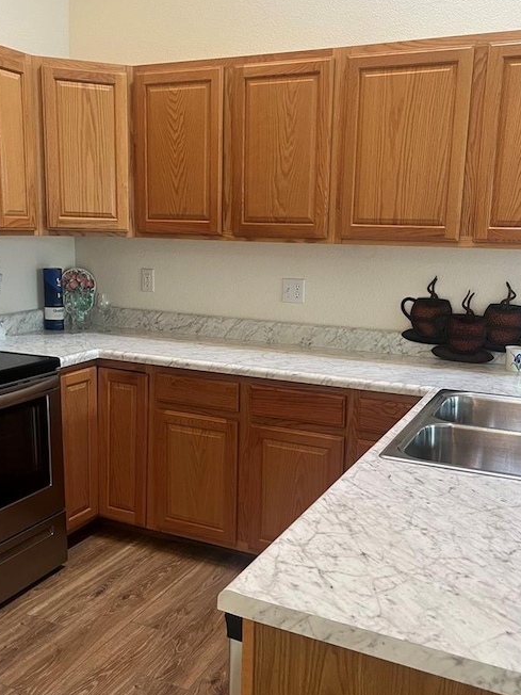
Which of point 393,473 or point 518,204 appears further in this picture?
point 518,204

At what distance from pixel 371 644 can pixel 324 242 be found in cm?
201

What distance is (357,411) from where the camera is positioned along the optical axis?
2457 mm

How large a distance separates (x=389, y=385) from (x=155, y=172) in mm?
1436

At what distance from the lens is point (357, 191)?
258 centimetres

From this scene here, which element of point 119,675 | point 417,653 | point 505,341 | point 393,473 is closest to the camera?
point 417,653

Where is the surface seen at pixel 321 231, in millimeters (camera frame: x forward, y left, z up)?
(2673, -245, 467)

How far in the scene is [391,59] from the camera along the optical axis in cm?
245

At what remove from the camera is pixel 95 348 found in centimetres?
289

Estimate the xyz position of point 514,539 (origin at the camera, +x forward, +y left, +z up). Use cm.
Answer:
(115, -44, -34)

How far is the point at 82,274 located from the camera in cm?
345

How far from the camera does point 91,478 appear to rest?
293 cm

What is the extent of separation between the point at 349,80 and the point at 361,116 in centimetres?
14

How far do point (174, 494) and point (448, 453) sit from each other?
135 cm

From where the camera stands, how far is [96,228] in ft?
9.89

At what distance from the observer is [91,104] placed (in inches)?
115

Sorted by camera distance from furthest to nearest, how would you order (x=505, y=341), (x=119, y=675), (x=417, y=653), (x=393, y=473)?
(x=505, y=341) > (x=119, y=675) > (x=393, y=473) > (x=417, y=653)

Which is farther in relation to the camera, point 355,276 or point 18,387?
point 355,276

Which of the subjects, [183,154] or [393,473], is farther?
[183,154]

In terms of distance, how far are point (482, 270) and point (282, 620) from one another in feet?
7.12

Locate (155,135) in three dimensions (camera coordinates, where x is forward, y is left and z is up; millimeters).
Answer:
(2931, 468, 937)

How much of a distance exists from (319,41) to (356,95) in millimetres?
552

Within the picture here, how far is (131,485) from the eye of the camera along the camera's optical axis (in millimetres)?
2940
